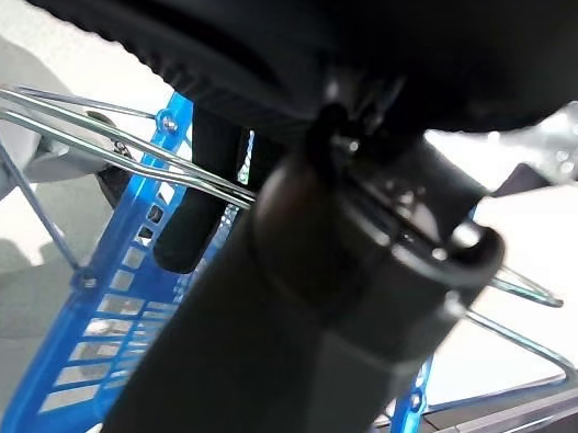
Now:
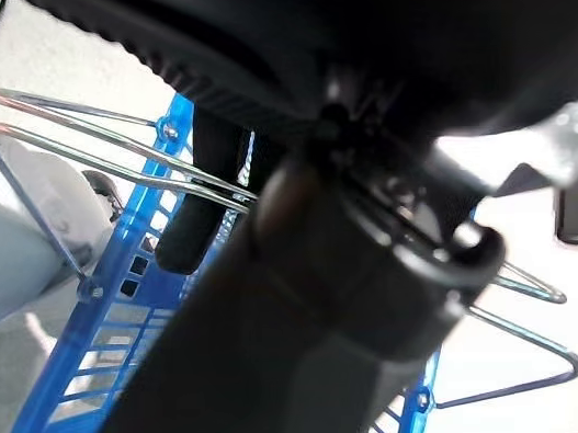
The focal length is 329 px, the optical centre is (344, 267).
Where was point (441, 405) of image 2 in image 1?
hidden
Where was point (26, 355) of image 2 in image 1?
[52, 294]
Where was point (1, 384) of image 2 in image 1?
[32, 320]
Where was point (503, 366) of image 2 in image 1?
[509, 303]
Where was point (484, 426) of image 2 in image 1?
[489, 359]
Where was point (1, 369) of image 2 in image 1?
[30, 307]
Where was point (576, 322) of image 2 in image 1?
out of view
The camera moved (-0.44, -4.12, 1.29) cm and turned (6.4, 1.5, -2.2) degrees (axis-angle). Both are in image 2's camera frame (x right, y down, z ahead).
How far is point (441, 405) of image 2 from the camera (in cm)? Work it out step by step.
Same point in image 1: hidden, so can't triangulate
Estimated depth ≈ 67.1 cm
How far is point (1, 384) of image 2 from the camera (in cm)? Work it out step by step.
Same point in image 1: (32, 320)
Lens distortion: too large to triangulate
Estimated depth ≈ 38.2 cm
